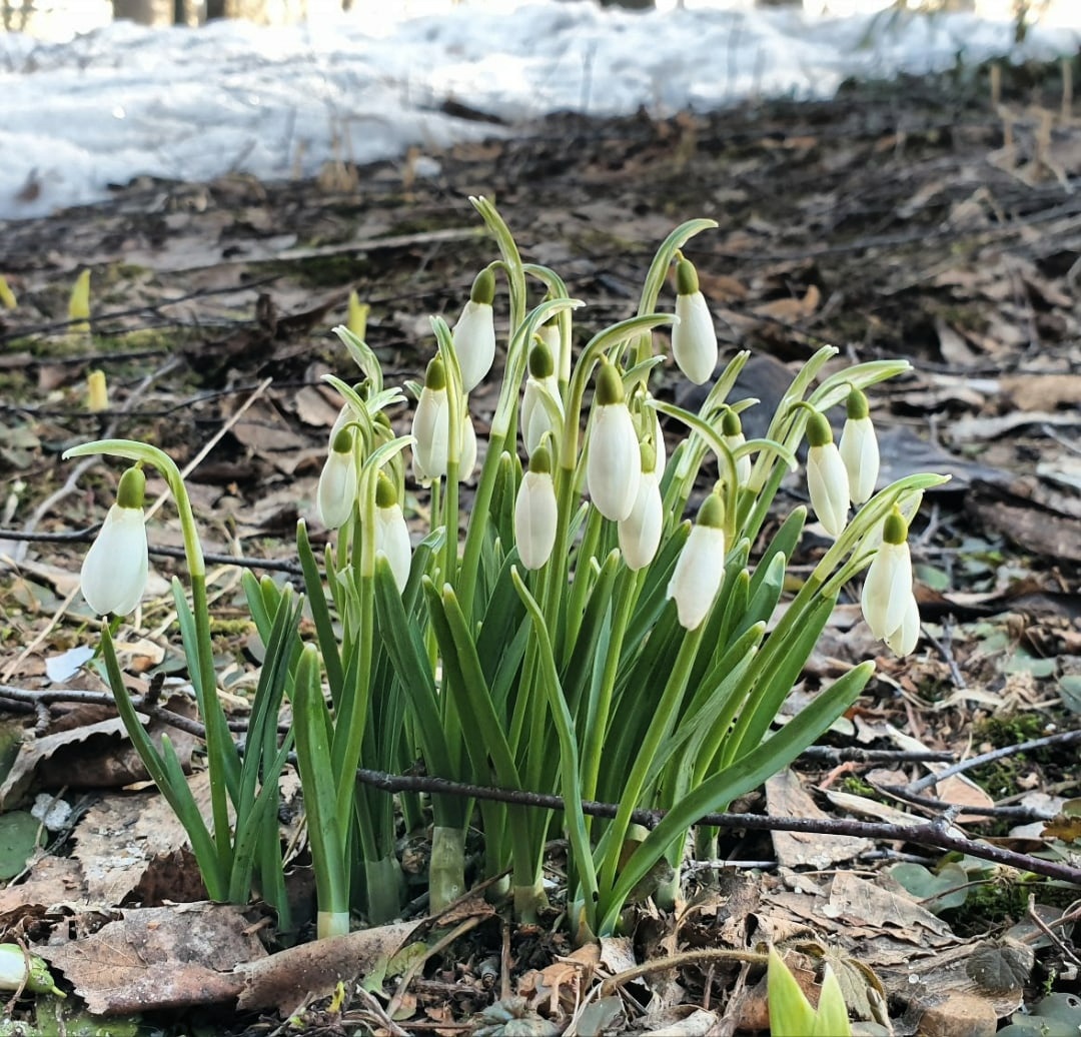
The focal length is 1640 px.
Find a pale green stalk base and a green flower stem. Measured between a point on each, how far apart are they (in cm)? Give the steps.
Pale green stalk base: at (446, 867), depth ≈ 28.9 cm
Green flower stem: at (203, 644), depth ≈ 26.8 cm
Offset in the image plane ≈ 5.6 cm
Depth offset = 28.9 - 26.8 = 2.1 cm
Straight-line distance = √(offset in the image plane² + depth offset²) = √(5.6² + 2.1²) = 6.0 cm
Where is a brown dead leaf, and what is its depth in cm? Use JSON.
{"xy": [160, 959], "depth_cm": 27.6}
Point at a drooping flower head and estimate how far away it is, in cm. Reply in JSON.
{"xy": [612, 447], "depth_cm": 24.3}
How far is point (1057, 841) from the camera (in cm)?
32.3
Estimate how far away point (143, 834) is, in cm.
32.9
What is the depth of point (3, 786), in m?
0.332
